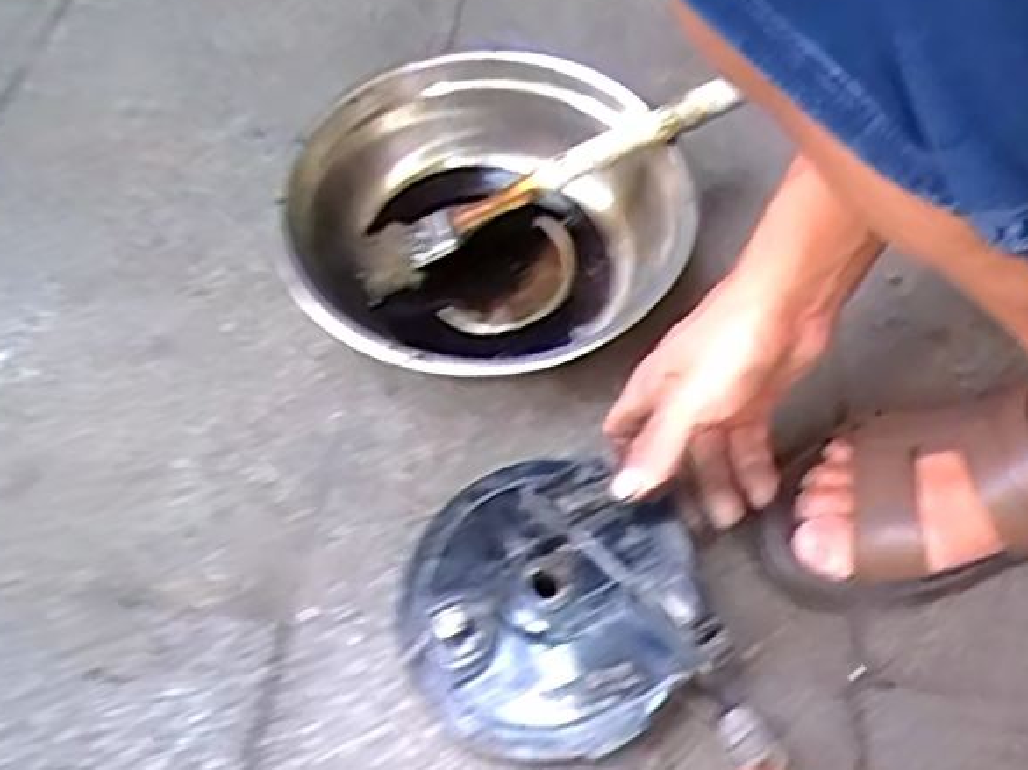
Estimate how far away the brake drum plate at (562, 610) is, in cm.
48.3
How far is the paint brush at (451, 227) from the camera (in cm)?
63.1
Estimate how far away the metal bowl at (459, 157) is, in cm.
61.7
